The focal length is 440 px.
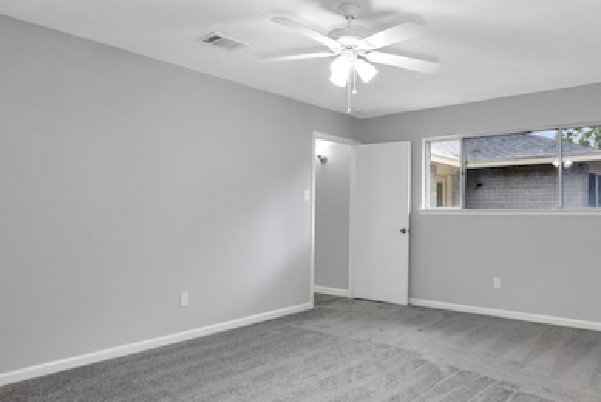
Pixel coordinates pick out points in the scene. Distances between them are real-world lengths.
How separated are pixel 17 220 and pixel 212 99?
190cm

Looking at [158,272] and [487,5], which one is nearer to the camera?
[487,5]

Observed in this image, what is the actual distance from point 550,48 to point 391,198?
2.72 meters

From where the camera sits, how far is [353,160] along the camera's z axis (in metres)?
6.00

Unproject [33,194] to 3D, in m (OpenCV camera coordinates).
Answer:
(-1.82, -0.04, 3.46)

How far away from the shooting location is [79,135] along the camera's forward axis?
3.67 meters

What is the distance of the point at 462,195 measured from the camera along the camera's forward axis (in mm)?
5080

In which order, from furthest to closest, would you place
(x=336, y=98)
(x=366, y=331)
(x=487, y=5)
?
(x=336, y=98)
(x=366, y=331)
(x=487, y=5)

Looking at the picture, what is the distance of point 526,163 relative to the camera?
456 centimetres

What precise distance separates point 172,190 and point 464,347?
291 cm

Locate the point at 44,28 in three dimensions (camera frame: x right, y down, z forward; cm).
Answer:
(-177, -122, 353)

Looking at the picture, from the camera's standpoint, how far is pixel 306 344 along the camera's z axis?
155 inches

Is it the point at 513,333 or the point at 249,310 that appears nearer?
the point at 513,333

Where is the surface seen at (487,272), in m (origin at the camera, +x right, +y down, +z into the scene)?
(2.12, 0.81, 4.70)

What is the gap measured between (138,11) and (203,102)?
1302mm

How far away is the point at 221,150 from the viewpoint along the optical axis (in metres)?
4.54

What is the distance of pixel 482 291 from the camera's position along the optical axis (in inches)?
186

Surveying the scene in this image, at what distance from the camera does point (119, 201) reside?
3864mm

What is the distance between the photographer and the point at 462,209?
5006 mm

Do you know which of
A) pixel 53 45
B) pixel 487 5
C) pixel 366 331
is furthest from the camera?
pixel 366 331

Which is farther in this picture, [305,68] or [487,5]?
[305,68]

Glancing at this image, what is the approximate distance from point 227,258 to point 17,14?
246 cm

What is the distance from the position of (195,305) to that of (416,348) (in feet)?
6.75
